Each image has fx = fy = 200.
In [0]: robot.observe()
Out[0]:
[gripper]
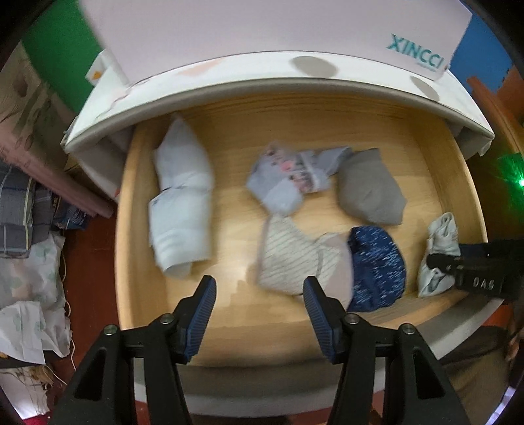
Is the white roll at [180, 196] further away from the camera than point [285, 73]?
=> Yes
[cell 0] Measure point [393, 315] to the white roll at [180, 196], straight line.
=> About 0.223 meters.
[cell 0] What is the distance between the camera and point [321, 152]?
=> 0.217 meters or so.
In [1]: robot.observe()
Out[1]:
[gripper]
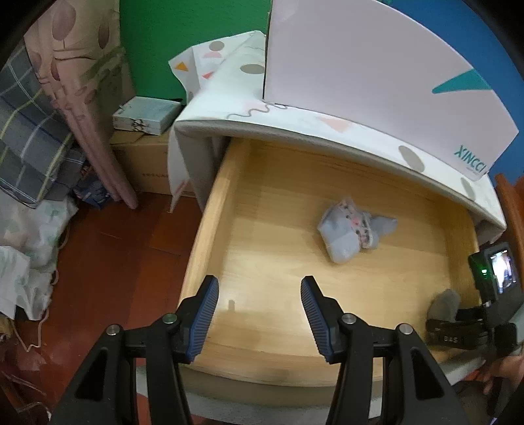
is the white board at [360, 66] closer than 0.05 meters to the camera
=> No
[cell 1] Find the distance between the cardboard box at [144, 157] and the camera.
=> Maybe 0.461 meters.
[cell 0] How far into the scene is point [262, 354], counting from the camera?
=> Its depth is about 0.122 meters.
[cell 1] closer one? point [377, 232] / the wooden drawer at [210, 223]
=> The wooden drawer at [210, 223] sits closer.
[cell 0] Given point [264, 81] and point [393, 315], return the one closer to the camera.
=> Point [264, 81].
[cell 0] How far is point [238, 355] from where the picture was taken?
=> Around 0.122 meters.
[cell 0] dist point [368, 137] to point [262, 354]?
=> The distance is about 0.298 meters.
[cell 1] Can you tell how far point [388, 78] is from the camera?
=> I'd estimate 0.098 meters.
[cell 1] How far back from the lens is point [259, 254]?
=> Point [259, 254] sits about 0.237 meters away.
